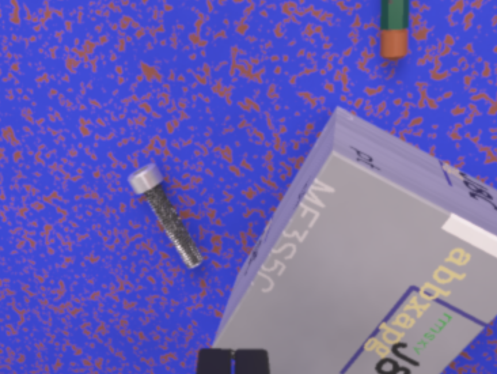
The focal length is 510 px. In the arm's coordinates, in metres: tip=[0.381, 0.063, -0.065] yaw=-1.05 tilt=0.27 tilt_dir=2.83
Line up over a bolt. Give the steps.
Bolt: pixel (164, 212)
Where the gripper would land: (253, 300)
Gap right in the image ≈ -0.042 m
Gap up in the image ≈ 0.007 m
Image right, in the arm's axes = (cos(yaw), sin(yaw)) = (cos(-1.05), sin(-1.05)) = (0.498, -0.867)
Image up, in the arm's axes = (-sin(yaw), cos(yaw)) = (0.867, 0.498)
Move = gap right · image right + gap up · image up = -0.042 · (0.498, -0.867) + 0.007 · (0.867, 0.498) = (-0.015, 0.040) m
Goal = tip + move = (0.381, 0.063) + (-0.015, 0.040) = (0.366, 0.103) m
Distance to move = √((-0.015)² + 0.040²) = 0.043 m
Lined up before the move (within 0.02 m)? 0.043 ≥ 0.02, so no
